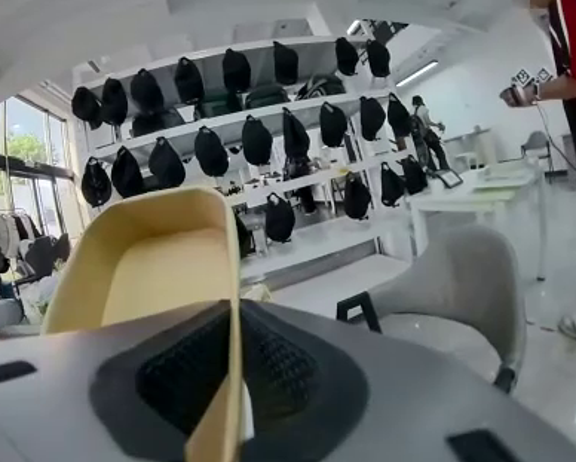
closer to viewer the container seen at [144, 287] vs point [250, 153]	The container seen at [144, 287].
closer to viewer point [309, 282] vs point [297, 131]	Point [297, 131].
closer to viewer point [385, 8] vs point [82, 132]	Point [82, 132].
